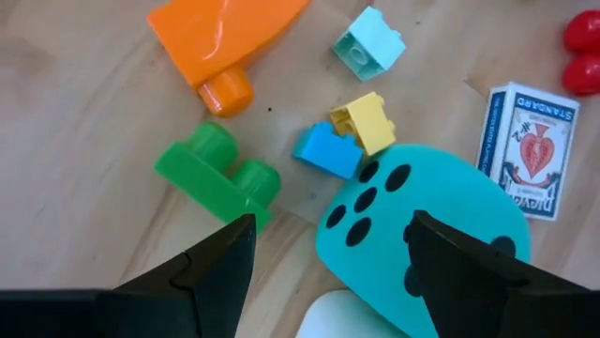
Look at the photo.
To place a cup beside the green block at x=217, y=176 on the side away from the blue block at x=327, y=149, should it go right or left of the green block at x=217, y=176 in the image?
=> left
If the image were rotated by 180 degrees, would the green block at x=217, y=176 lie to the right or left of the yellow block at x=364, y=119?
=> right
